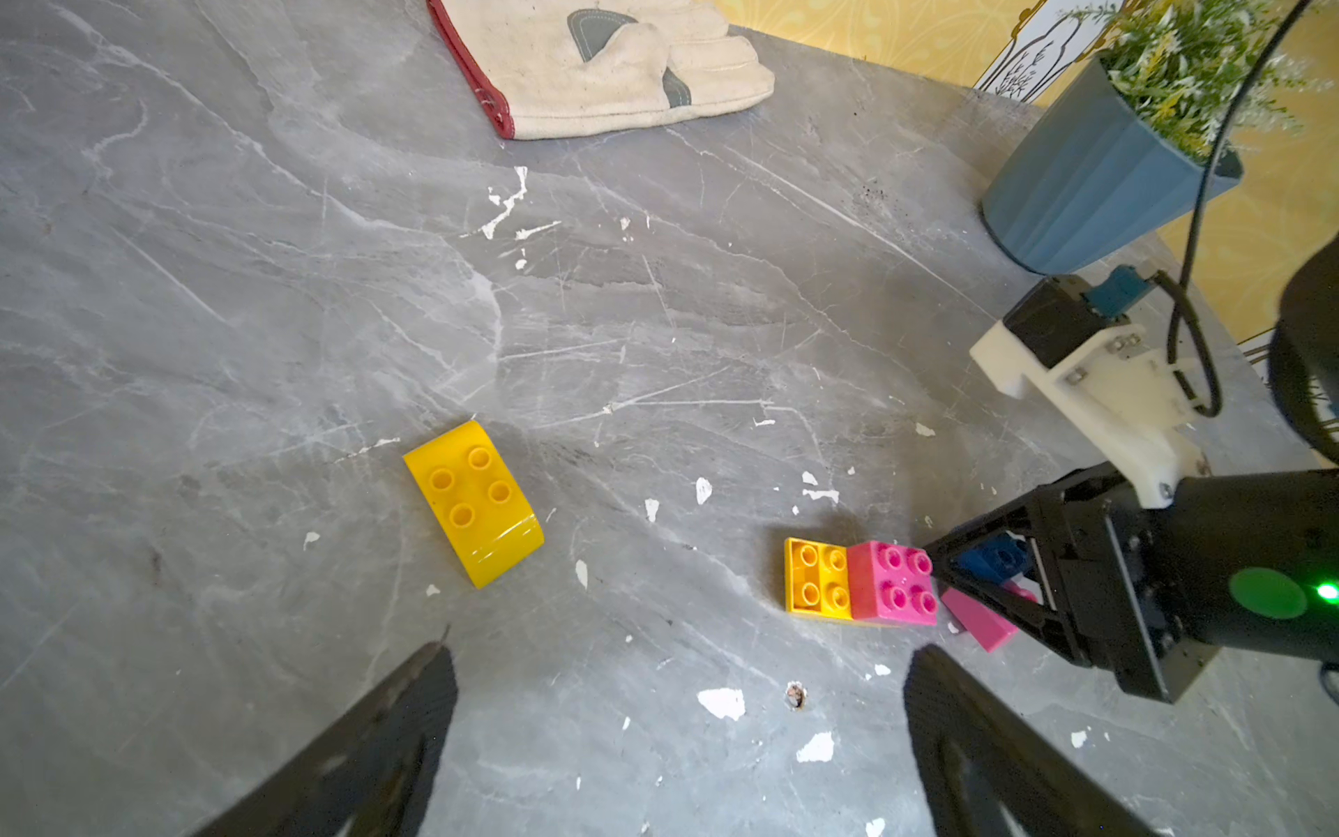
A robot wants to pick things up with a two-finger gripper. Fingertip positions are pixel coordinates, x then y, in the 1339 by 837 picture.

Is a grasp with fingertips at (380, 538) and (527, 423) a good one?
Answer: Yes

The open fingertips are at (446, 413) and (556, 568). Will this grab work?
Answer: Yes

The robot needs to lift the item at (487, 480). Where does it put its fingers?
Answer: [[414, 541], [531, 470]]

